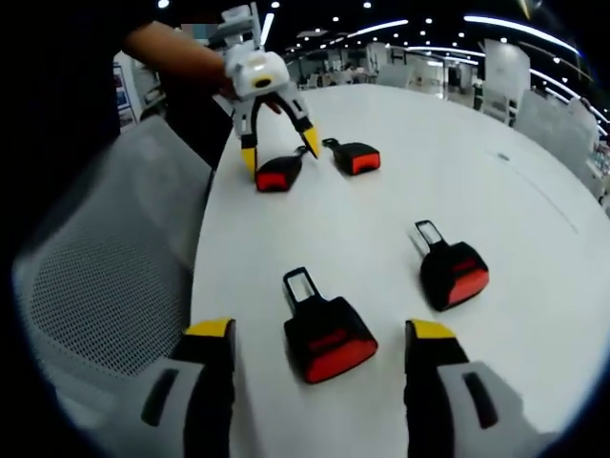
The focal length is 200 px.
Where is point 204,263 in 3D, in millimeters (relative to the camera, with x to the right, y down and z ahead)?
(-117, 34, 197)

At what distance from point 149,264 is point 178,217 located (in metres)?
0.099

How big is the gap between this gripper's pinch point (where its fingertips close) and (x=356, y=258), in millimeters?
73

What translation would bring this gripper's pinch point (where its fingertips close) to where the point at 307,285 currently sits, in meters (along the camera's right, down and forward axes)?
(-0.007, -0.018, 0.037)

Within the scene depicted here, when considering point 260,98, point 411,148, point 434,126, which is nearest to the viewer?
point 260,98

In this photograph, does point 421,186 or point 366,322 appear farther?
point 421,186

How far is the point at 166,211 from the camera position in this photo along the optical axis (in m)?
0.224

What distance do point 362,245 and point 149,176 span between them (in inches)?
11.84

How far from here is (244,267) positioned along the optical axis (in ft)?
0.608

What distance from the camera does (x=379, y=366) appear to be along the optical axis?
0.108 metres

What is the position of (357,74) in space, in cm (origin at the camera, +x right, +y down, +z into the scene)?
(121.6, -413.9, 396.4)

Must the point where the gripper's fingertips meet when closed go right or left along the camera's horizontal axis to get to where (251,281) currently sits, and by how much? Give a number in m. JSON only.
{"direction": "left", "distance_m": 0.059}

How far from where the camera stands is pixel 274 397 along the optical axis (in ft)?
0.333

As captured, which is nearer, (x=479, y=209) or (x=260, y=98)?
(x=479, y=209)

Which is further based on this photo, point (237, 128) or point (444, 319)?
point (237, 128)

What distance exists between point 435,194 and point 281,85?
253 mm

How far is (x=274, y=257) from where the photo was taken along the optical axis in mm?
190

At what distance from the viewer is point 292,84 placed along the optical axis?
0.243 metres

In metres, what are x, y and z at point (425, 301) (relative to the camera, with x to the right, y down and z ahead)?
(0.090, 0.053, 0.134)

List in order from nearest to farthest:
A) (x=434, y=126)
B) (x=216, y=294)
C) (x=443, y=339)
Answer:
(x=443, y=339) < (x=216, y=294) < (x=434, y=126)

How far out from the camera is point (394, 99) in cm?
71.6

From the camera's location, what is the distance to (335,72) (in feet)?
13.111

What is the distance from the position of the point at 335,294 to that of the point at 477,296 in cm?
12.6

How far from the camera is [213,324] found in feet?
0.308

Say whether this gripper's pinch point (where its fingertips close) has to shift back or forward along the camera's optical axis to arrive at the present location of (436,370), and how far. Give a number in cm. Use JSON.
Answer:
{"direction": "back", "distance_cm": 7.0}

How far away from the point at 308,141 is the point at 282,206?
11.5 cm

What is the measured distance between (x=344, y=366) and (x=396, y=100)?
95.5 centimetres
